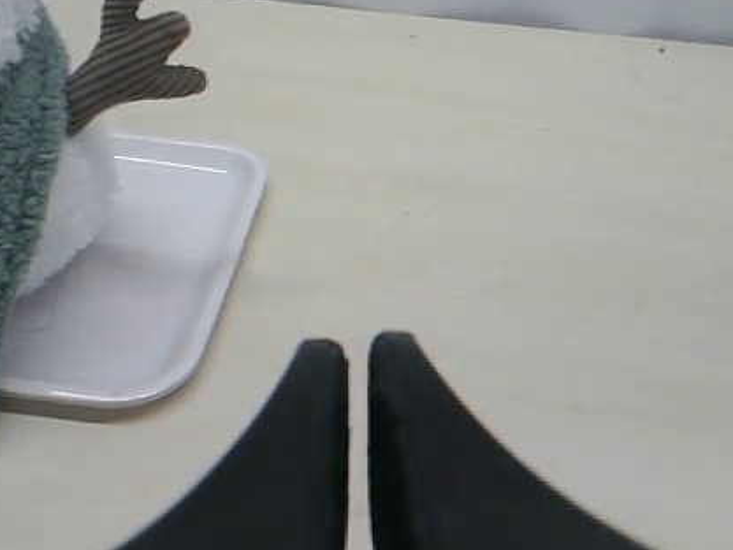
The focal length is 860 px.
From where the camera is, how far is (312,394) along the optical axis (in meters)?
0.098

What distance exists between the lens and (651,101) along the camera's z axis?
0.600 m

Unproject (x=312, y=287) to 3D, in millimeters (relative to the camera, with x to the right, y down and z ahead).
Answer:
(-26, 6, 415)

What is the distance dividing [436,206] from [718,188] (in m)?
0.171

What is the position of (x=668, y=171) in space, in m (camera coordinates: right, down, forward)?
(0.181, -0.063, 0.528)

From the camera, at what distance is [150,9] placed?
65.2 centimetres

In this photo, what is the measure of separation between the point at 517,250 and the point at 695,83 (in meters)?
0.263

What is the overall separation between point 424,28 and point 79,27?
25.9 cm

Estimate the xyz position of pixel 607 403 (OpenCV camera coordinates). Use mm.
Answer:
(101, 53, 377)

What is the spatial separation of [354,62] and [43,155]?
12.97 inches

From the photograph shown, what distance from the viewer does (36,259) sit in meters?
0.350

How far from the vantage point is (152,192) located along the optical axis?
463 millimetres

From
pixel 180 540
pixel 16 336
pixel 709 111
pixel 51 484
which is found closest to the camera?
pixel 180 540

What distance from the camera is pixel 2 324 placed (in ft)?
1.066

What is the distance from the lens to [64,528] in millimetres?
306

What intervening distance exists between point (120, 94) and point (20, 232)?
0.226 feet

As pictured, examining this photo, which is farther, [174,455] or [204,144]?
[204,144]

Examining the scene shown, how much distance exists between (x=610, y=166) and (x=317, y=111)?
0.184 meters

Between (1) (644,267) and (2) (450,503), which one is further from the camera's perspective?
(1) (644,267)

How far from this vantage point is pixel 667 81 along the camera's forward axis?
0.624 meters

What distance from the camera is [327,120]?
541 mm

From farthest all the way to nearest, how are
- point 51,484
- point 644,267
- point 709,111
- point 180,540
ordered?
1. point 709,111
2. point 644,267
3. point 51,484
4. point 180,540

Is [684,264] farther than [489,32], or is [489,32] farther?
[489,32]
